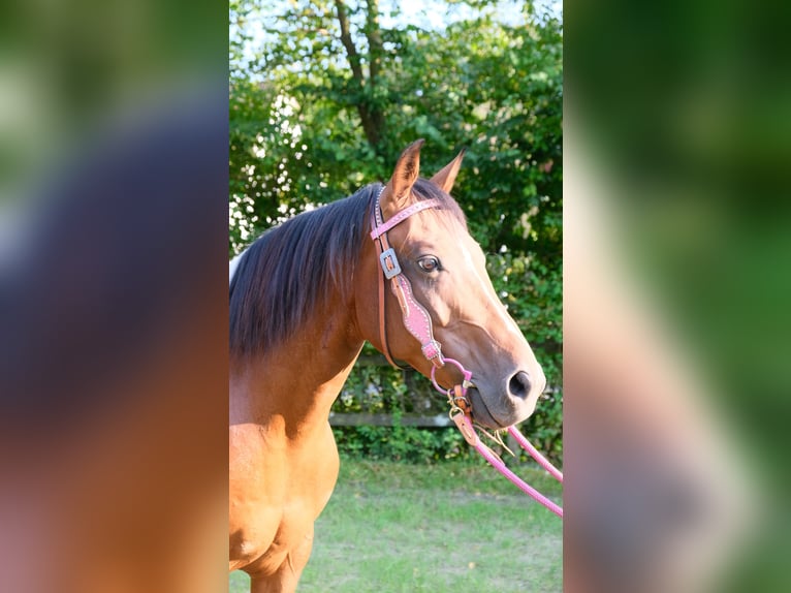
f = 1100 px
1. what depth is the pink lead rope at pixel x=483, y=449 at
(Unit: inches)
91.2 in
